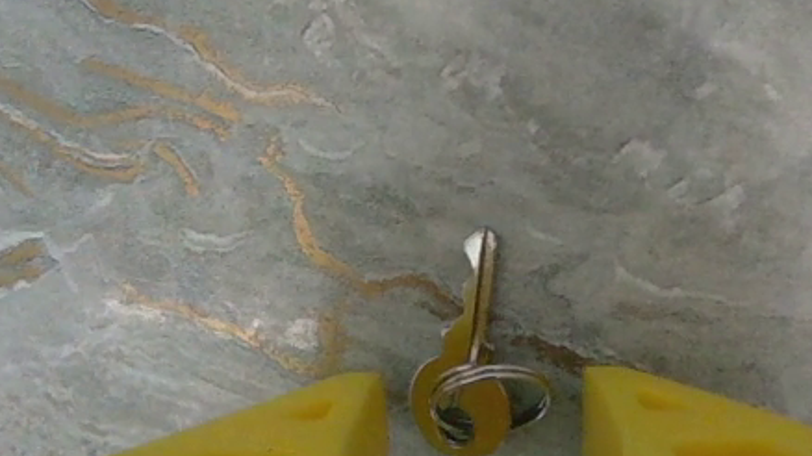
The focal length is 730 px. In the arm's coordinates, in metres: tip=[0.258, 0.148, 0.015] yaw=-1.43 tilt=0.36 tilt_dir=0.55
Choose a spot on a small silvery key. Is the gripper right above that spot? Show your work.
Small silvery key: pixel (471, 336)
Where the gripper would land: (485, 402)
Offset right in the image ≈ -0.002 m
Offset up in the image ≈ 0.009 m
Image right, in the arm's axes = (cos(yaw), sin(yaw)) = (cos(-1.43), sin(-1.43)) = (0.140, -0.990)
Image up, in the arm's axes = (-sin(yaw), cos(yaw)) = (0.990, 0.140)
Move = offset right × image right + offset up × image up = -0.002 × (0.140, -0.990) + 0.009 × (0.990, 0.140) = (0.009, 0.003) m
New position = tip + move = (0.258, 0.148) + (0.009, 0.003) = (0.267, 0.151) m
Length of the move = √(0.009² + 0.003²) = 0.009 m
Lined up (within 0.02 m)? 0.009 < 0.02, so yes
